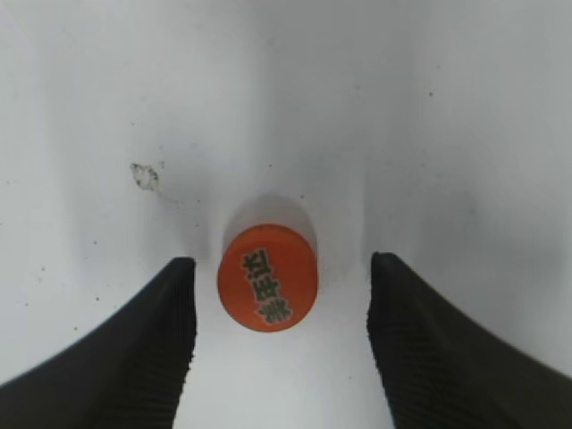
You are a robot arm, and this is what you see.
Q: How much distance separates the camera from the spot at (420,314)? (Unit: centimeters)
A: Approximately 8.7 centimeters
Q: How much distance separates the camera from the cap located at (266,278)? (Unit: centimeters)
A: Approximately 11.5 centimeters
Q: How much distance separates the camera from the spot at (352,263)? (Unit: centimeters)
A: Approximately 12.9 centimeters
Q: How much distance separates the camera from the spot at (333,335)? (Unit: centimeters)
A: Approximately 13.4 centimeters
